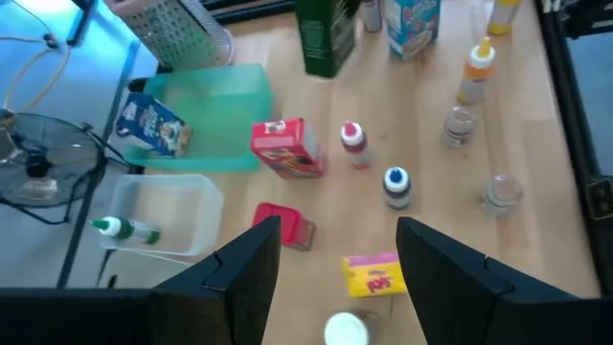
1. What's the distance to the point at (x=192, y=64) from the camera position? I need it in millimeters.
619 mm
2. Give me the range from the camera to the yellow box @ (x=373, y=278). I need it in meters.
0.311 m
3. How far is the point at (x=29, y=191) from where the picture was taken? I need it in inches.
62.0 in
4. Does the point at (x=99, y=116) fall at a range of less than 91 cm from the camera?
No
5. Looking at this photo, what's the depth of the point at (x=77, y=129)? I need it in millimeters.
1538 mm
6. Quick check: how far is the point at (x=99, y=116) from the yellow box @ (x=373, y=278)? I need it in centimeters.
234.0 cm
